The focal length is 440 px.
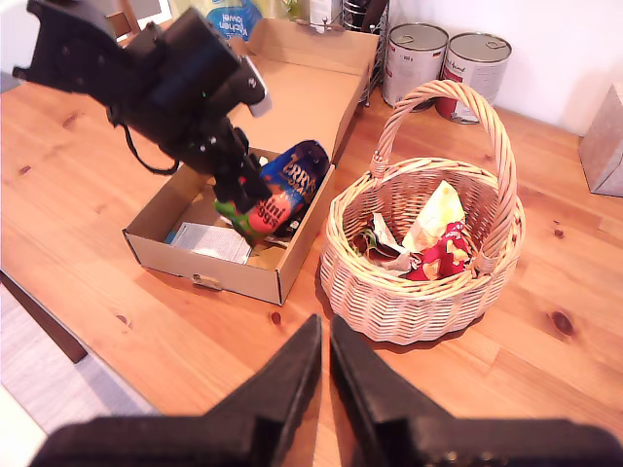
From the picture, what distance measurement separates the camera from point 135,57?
34.3 centimetres

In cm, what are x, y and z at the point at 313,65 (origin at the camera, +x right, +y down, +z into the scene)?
(-0.7, -28.3, 73.3)

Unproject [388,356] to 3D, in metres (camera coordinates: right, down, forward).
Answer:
(0.077, 0.132, 0.481)

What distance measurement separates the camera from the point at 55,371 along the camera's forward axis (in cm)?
124.7

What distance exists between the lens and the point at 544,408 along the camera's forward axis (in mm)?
444

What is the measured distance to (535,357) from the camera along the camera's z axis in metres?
0.481

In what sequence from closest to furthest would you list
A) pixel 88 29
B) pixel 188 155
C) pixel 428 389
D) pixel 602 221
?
1. pixel 88 29
2. pixel 188 155
3. pixel 428 389
4. pixel 602 221

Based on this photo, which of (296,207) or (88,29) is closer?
(88,29)

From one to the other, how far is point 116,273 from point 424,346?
0.384 metres

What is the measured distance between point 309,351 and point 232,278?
16.30 inches

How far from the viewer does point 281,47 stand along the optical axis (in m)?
0.734

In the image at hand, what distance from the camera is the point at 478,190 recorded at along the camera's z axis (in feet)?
1.673

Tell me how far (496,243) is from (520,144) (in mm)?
432

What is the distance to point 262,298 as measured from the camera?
52.1cm

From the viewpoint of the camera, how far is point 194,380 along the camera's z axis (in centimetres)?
46.2

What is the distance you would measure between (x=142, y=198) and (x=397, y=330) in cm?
41.7

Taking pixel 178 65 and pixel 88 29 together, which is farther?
pixel 178 65
